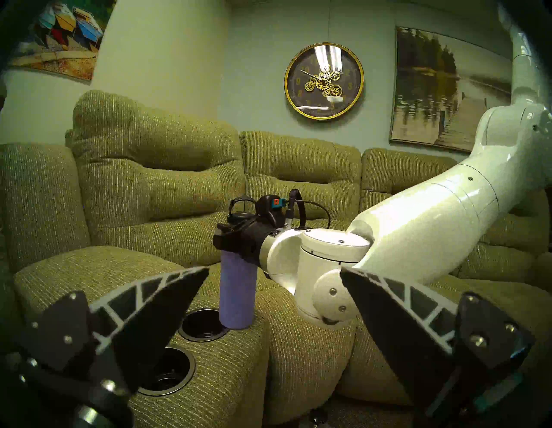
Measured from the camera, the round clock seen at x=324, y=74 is 1.5 metres away.
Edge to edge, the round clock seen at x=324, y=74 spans 0.6 metres.
